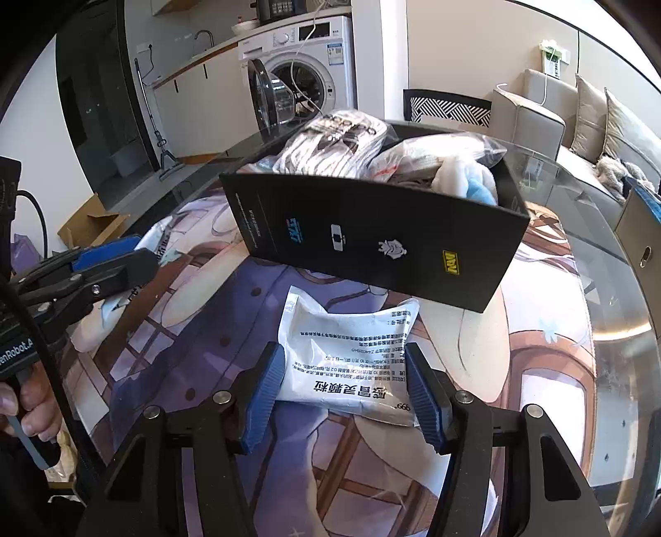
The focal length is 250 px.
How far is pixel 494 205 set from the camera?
0.325 ft

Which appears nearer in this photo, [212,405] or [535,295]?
[212,405]

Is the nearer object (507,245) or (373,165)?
(507,245)

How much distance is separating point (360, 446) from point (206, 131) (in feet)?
6.798

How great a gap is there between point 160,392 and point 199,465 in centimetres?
11.5

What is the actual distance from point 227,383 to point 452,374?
0.414 feet

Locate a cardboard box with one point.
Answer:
[93,225]

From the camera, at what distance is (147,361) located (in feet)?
0.447

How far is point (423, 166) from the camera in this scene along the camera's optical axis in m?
0.123

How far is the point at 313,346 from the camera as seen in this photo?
5.08 inches

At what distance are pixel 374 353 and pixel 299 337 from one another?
0.041 m

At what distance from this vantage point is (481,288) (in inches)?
5.09

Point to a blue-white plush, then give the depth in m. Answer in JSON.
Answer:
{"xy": [471, 181], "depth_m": 0.109}

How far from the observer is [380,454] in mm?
100

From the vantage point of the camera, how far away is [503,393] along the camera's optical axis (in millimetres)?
110

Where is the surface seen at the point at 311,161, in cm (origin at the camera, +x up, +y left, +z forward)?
(7.9, 2.0, 14.7)

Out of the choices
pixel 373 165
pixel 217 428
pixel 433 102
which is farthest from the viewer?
pixel 433 102

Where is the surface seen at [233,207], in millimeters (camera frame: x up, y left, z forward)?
(54, 75, 156)

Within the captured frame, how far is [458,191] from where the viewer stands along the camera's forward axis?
11.0 cm
